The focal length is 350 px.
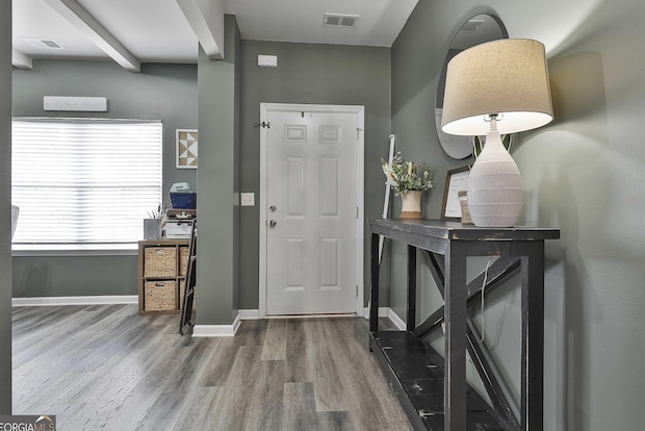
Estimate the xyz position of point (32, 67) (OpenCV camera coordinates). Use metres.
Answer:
(-3.17, -1.62, 3.83)

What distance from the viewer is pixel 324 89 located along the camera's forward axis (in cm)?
338

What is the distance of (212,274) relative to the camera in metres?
2.95

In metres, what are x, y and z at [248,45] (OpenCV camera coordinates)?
(-0.70, -1.61, 3.30)

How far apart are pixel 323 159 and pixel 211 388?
7.11 ft

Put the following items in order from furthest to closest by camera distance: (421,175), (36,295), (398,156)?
1. (36,295)
2. (398,156)
3. (421,175)

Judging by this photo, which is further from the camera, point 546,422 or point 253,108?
point 253,108

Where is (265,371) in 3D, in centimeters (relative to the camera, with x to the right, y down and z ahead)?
(-36, 100, 225)

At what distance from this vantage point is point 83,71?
387 cm

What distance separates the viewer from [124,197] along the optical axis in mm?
3914

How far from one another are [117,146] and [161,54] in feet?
3.67

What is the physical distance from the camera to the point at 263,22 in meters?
2.99

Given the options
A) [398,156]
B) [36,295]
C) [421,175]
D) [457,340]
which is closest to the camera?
[457,340]

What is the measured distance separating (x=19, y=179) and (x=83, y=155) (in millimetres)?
713

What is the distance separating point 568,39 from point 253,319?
10.0ft

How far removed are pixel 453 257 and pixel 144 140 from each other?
3807mm

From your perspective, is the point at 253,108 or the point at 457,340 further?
the point at 253,108

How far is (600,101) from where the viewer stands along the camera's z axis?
1.09 metres

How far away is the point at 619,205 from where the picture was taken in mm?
1020

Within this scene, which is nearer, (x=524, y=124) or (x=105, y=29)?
(x=524, y=124)

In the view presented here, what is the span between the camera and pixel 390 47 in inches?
136

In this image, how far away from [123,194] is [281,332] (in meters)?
2.43

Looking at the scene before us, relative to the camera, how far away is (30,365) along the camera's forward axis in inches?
91.2
